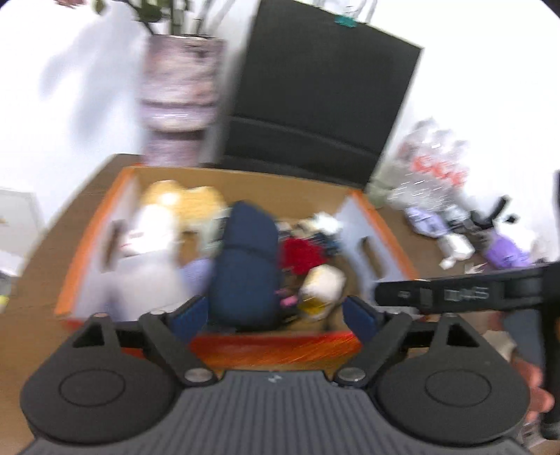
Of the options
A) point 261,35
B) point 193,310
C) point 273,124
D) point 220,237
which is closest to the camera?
point 193,310

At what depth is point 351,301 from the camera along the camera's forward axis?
136mm

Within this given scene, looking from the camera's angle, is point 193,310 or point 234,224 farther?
point 234,224

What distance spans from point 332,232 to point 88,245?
0.313 m

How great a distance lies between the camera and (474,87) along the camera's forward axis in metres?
0.388

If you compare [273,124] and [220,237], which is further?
[273,124]

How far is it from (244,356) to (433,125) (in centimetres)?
53.5

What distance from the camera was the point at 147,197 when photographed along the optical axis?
0.923 ft

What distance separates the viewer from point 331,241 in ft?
1.165

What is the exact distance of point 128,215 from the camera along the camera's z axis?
0.272m

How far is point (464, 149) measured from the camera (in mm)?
475

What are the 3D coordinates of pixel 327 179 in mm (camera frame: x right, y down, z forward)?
(83, -92, 423)

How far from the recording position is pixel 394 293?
0.167m

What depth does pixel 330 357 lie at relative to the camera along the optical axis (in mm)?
228

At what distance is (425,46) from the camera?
1.141 ft

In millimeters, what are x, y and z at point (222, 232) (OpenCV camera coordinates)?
(-54, -2, 255)

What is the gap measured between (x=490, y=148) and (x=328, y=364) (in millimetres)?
665

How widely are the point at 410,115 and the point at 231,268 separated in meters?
0.477

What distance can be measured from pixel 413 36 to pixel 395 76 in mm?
169

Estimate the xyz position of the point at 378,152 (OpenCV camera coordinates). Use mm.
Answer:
(163, -132, 385)

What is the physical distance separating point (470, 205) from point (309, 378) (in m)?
0.679

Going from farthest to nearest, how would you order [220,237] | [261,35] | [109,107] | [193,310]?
[109,107] → [261,35] → [220,237] → [193,310]

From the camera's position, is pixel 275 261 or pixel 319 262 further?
pixel 319 262
